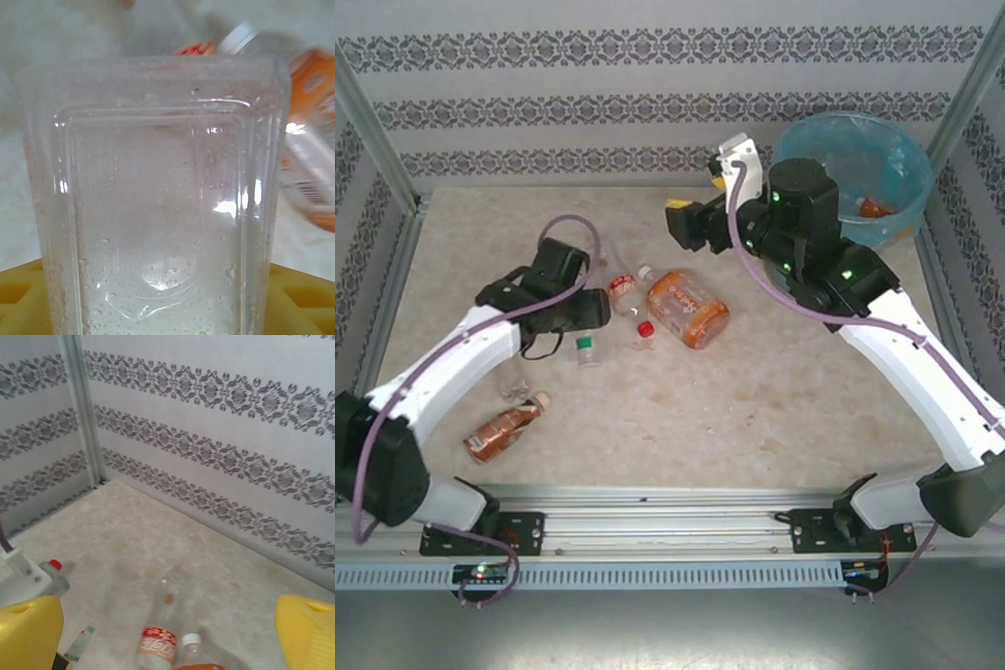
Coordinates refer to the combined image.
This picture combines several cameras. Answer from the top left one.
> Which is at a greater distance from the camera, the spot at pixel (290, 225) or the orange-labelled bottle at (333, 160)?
The more distant is the spot at pixel (290, 225).
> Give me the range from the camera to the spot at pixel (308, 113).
It's 20.5 cm away.
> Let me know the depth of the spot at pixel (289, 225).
Maybe 28.0 cm.
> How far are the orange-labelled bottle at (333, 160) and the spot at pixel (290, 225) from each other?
~9.6 cm
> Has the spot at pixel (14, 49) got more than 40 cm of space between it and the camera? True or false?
false
